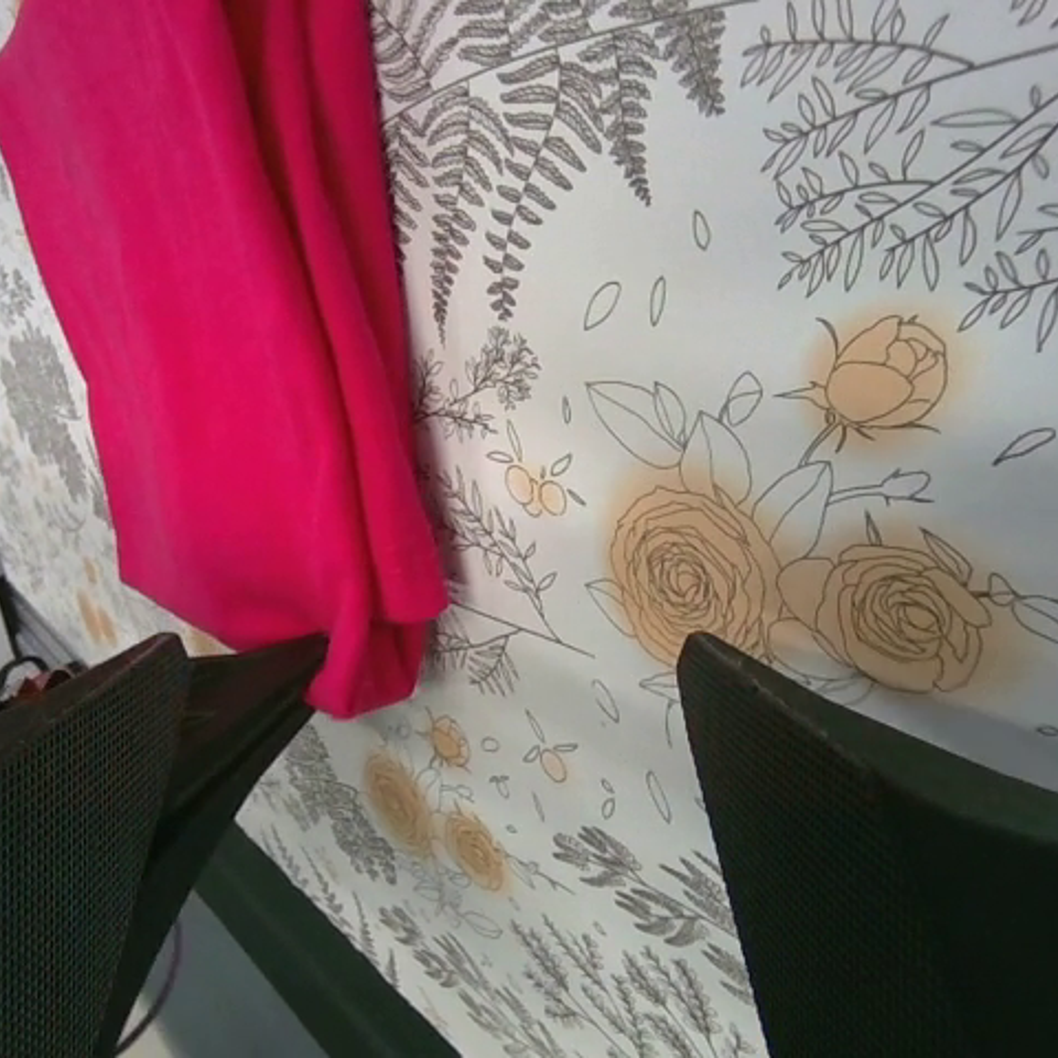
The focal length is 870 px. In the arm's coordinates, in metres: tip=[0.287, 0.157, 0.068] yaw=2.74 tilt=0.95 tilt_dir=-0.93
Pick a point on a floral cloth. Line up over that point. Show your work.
Floral cloth: pixel (770, 274)
Where the gripper would land: (639, 555)
Offset right in the image ≈ 0.020 m
Offset up in the image ≈ 0.060 m
Image right, in the arm's axes = (cos(yaw), sin(yaw)) = (cos(2.74), sin(2.74)) = (-0.920, 0.391)
Image up, in the arm's axes = (-sin(yaw), cos(yaw)) = (-0.391, -0.920)
Move = offset right × image right + offset up × image up = 0.020 × (-0.920, 0.391) + 0.060 × (-0.391, -0.920) = (-0.042, -0.047) m
New position = tip + move = (0.287, 0.157) + (-0.042, -0.047) = (0.245, 0.110) m
Distance to move = √((-0.042)² + (-0.047)²) = 0.063 m
Lined up before moving (within 0.02 m)? 0.063 ≥ 0.02, so no
